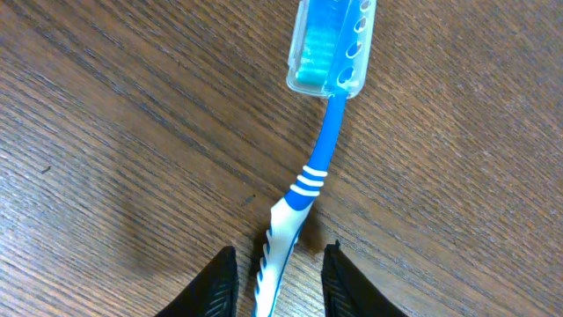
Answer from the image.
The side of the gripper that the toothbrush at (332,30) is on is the right.
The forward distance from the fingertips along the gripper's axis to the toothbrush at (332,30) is 2 centimeters.
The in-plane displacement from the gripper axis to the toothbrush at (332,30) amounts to 2 centimeters right and 7 centimeters up.
